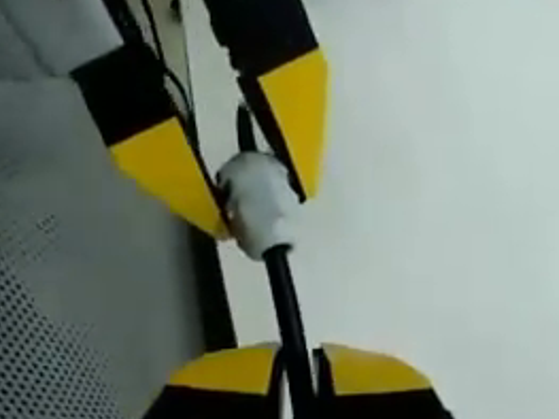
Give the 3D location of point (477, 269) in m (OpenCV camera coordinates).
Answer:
(0.154, 0.050, 0.328)

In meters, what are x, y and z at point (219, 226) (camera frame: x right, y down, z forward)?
(-0.018, 0.005, 0.134)

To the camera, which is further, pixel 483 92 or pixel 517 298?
pixel 483 92

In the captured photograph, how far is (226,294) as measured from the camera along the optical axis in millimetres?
294

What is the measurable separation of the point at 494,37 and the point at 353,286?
0.415 m

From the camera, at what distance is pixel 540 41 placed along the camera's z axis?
21.03 inches

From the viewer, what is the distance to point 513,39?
1.702ft

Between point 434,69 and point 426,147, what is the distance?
121 millimetres

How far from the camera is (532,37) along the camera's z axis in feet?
1.755

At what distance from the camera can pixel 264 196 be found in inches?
4.93

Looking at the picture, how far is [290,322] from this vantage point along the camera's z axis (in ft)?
0.400

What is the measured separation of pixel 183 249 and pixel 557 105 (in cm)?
45.6

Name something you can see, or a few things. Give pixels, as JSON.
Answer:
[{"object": "thin black cable", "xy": [283, 294]}]

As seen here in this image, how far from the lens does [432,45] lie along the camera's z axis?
476mm

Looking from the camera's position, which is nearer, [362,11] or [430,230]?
[430,230]

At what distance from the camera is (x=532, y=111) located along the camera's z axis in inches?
17.37

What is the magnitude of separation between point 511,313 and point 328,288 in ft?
0.485

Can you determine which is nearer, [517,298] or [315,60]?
[315,60]
